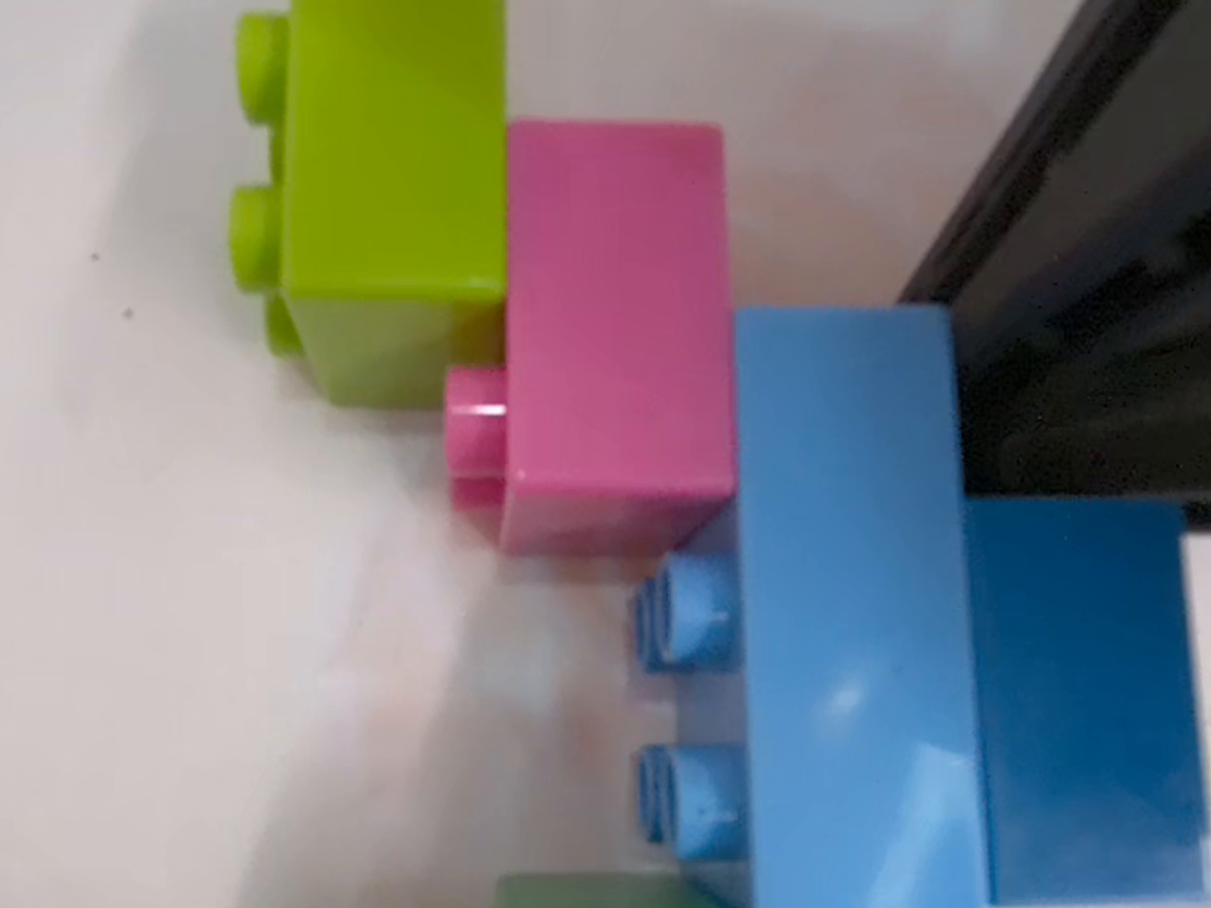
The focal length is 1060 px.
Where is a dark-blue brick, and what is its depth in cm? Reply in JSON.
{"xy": [1087, 709], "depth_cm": 9.3}
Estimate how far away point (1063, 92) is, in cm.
8.1
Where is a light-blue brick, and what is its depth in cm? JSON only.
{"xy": [858, 725], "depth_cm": 9.1}
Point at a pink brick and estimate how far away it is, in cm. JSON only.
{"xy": [613, 330], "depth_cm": 9.9}
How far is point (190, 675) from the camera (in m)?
0.121
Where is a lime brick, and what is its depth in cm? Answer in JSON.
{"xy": [392, 149], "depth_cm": 10.1}
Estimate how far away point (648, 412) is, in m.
0.098
